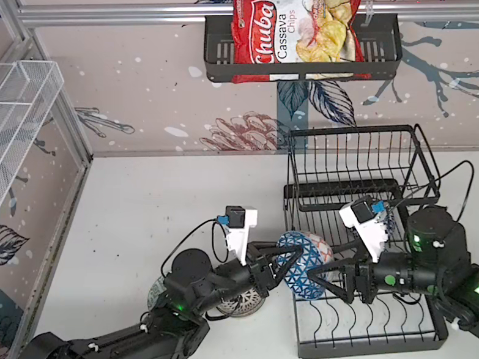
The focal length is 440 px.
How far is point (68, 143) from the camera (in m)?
1.203
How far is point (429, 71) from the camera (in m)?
1.094
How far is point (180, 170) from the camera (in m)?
1.263
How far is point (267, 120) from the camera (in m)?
1.203
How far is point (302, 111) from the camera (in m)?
1.190
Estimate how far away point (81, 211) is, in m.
1.120
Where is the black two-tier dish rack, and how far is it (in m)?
(329, 325), 0.915 m
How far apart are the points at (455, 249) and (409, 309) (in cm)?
38.9
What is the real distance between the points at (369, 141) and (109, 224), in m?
0.653
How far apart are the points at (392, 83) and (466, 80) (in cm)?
18.2
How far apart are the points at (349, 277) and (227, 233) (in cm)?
20.3
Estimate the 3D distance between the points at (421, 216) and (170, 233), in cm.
65.8
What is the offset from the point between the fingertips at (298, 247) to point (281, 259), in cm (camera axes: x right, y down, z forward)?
-2.9, 2.2, 0.6
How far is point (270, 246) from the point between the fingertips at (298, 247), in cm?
4.9
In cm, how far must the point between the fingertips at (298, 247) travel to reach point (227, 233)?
13.2
